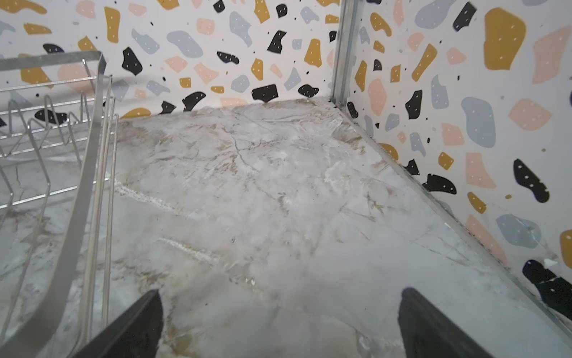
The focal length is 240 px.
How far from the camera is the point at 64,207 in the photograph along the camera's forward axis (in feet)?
0.885

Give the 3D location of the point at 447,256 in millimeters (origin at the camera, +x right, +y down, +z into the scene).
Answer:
(154, 68, 239)

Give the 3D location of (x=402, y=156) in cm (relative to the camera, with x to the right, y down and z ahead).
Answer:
(19.9, -3.7, 41.5)

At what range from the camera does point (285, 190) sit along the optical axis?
0.297 m

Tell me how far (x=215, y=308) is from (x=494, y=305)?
227mm

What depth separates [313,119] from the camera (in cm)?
43.7

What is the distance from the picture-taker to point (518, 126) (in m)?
0.252

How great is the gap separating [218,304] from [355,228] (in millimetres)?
147

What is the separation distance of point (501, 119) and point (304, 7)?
365 millimetres

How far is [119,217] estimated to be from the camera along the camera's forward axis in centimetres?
26.0

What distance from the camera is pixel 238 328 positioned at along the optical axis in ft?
0.612

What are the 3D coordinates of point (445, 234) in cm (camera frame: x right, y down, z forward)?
(16.5, 5.3, 25.7)

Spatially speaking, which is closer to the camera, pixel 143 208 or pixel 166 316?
pixel 166 316

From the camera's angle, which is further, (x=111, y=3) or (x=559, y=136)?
(x=111, y=3)

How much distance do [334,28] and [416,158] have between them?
0.296m

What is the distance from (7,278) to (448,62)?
1.696 ft

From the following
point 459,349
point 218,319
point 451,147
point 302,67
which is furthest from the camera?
point 302,67

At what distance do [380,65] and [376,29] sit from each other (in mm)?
61

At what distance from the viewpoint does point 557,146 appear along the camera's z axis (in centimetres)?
22.6

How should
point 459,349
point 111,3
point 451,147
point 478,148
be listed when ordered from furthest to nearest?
point 111,3, point 451,147, point 478,148, point 459,349

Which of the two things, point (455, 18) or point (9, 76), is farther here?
point (9, 76)

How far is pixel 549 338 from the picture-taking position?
0.193 meters

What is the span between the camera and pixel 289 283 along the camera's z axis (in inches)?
8.41
